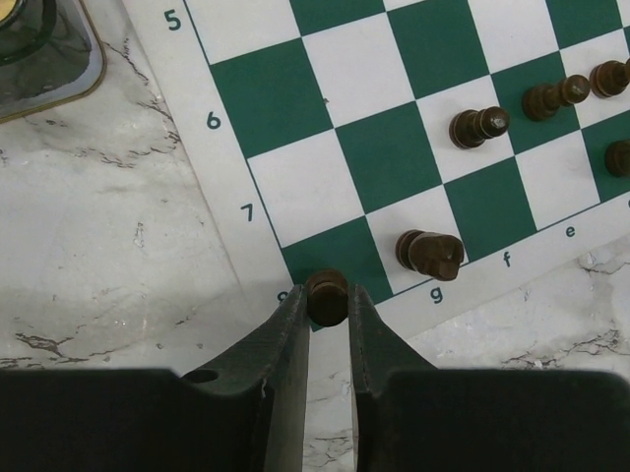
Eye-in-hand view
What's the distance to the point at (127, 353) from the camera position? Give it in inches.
The depth is 6.6 inches.
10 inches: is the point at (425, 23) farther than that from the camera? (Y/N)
N
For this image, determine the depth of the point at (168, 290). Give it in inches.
About 6.6 inches from the camera.
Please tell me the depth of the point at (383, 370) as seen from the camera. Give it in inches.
Around 3.0 inches.
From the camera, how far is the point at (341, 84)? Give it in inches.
That's 6.7 inches.
